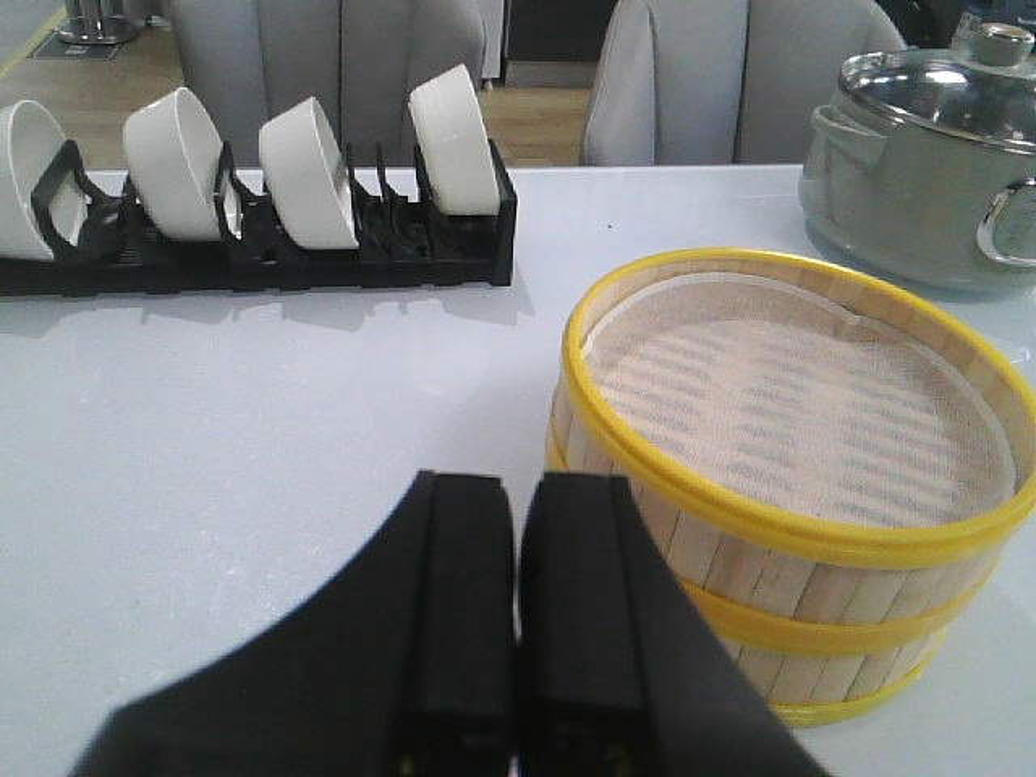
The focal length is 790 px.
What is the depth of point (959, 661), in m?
0.400
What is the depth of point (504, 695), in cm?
6.9
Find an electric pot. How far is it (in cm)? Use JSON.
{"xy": [918, 170], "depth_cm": 63.8}
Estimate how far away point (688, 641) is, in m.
0.077
